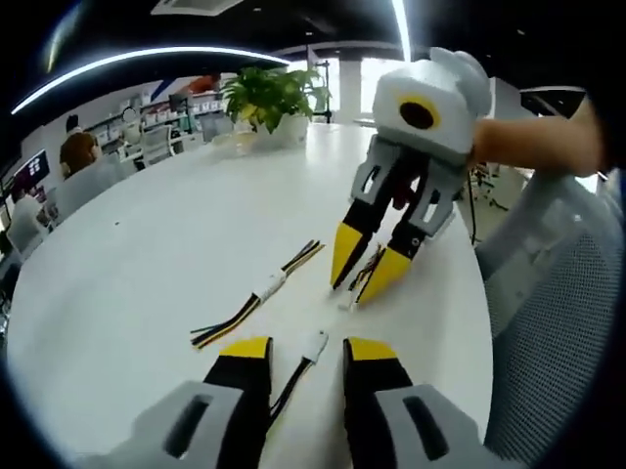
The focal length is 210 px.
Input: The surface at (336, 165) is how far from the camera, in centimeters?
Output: ~47.8 centimeters
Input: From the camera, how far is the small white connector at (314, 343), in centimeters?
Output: ~13.4 centimeters
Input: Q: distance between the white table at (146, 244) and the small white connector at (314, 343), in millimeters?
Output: ~264 millimeters
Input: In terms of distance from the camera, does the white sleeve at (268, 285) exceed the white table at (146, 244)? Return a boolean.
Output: false
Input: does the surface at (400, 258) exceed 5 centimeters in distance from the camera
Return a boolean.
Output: true
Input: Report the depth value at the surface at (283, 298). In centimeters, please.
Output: ~16.7 centimeters
